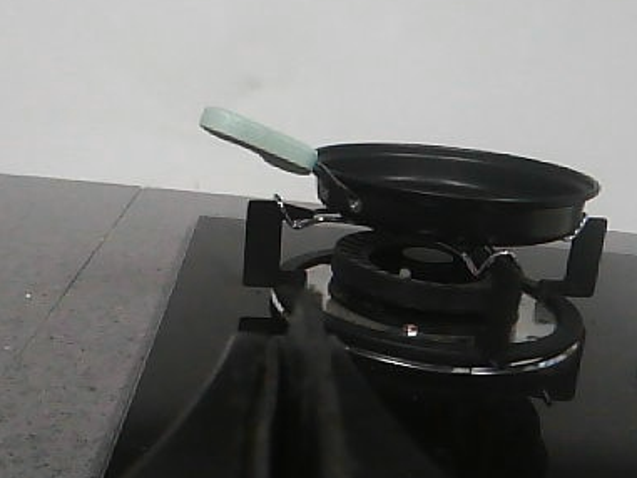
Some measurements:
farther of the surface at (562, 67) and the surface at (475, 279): the surface at (562, 67)
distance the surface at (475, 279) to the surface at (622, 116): 393 millimeters
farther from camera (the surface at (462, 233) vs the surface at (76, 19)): the surface at (76, 19)
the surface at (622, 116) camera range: 742 millimeters
